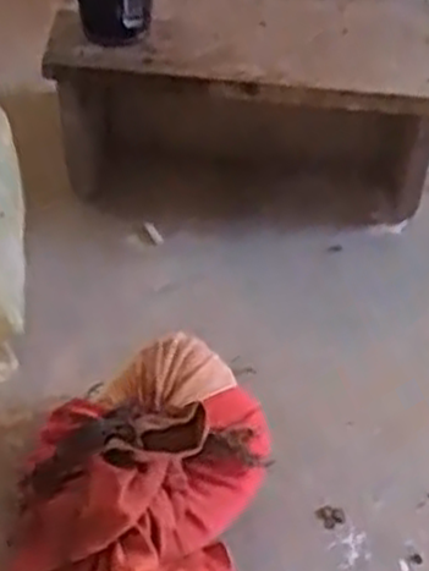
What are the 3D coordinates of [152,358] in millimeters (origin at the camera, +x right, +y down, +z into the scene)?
(-47, 56, 683)

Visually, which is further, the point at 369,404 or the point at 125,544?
the point at 369,404

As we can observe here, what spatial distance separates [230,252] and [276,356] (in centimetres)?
13.4

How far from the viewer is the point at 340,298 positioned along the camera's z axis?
83.6 centimetres

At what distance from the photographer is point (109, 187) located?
1.024 meters

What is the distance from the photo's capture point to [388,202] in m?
0.893

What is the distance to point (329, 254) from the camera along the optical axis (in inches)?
34.42

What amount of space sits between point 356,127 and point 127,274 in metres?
0.262

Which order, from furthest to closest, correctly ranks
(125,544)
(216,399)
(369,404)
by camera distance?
(369,404) → (216,399) → (125,544)

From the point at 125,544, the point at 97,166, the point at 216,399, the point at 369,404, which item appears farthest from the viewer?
the point at 97,166

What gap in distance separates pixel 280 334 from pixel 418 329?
0.128m

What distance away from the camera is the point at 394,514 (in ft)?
2.243

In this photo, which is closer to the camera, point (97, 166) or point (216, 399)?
point (216, 399)

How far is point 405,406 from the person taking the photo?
756 millimetres

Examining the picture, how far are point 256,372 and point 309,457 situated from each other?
0.312ft

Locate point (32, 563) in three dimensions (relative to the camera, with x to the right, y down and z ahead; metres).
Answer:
(-0.126, 0.193, 0.621)

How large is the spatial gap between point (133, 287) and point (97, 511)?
0.908 feet

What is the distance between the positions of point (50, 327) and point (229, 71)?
0.280 meters

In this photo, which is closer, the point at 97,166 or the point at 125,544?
the point at 125,544

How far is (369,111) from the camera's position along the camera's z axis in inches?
33.51

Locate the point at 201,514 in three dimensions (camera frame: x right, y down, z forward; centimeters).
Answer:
(-0.9, 16.5, 63.7)

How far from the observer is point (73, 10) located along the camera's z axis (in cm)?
90.5

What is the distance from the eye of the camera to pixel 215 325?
0.805 meters
